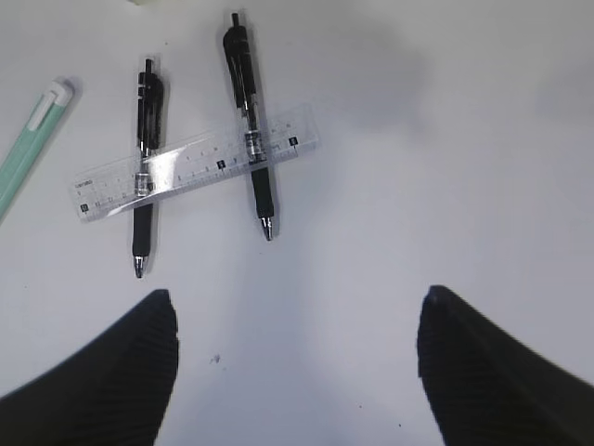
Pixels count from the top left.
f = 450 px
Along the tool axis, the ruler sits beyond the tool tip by 18.8 cm.
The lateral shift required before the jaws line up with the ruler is 5.5 cm left.
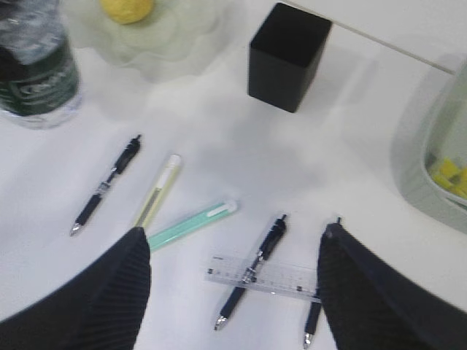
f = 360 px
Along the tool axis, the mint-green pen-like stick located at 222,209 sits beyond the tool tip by 26.6 cm.
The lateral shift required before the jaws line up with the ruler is 6.2 cm right.
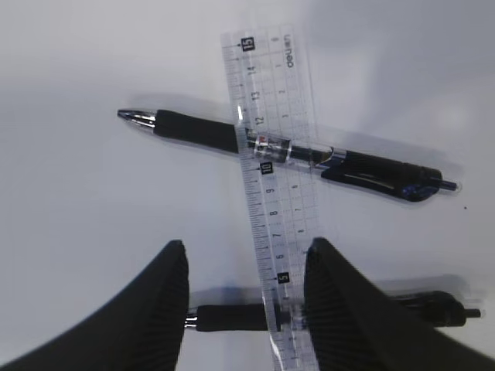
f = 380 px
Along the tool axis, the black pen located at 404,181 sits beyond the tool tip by 4.4 cm.
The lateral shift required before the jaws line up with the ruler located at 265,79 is 1.0 cm right.
